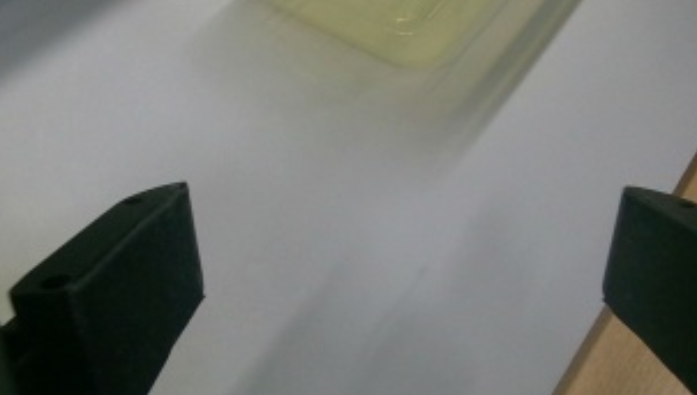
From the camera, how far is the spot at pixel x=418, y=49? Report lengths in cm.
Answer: It's 18.9 centimeters away.
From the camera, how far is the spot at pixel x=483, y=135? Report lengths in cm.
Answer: It's 16.7 centimeters away.
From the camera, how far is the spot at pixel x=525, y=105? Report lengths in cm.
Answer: It's 17.3 centimeters away.
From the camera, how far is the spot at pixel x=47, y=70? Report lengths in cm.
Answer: It's 19.1 centimeters away.
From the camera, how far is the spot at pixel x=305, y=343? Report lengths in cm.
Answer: It's 13.2 centimeters away.
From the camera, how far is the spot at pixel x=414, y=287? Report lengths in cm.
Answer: It's 13.9 centimeters away.
